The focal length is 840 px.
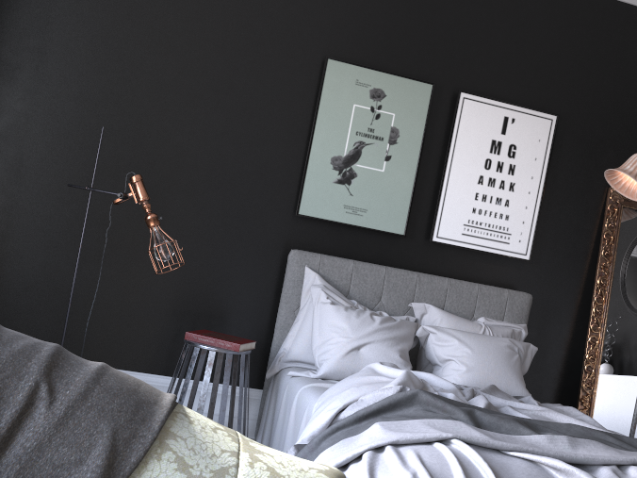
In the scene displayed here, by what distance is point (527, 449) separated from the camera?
341 cm

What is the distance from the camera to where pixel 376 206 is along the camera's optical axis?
569 cm

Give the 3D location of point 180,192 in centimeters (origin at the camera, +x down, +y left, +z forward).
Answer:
(-30, 89, 542)

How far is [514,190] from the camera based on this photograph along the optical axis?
5.93 metres

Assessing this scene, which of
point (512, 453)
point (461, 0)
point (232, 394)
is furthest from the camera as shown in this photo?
point (461, 0)

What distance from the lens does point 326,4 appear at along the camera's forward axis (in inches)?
220

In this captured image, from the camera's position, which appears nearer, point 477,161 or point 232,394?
point 232,394

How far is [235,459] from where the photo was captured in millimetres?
1543

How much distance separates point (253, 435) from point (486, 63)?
3031 mm

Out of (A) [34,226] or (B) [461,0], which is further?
(B) [461,0]

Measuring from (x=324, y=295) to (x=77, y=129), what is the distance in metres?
1.86

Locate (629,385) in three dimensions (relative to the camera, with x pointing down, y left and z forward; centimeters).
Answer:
(108, -230, 612)

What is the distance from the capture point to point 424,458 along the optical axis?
3.21 m

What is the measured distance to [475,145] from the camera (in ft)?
19.2

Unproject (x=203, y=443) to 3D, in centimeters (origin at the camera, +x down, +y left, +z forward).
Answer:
(38, 21, 154)

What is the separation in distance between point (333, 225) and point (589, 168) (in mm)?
1990

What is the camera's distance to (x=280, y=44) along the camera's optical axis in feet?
18.2

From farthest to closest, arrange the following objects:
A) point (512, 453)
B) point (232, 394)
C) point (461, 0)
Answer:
point (461, 0), point (232, 394), point (512, 453)

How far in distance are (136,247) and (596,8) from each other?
369 cm

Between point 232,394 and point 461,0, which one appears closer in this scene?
point 232,394

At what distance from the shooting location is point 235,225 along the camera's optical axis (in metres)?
5.52

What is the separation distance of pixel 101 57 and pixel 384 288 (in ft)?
7.72

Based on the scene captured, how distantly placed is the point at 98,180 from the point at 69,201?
22cm
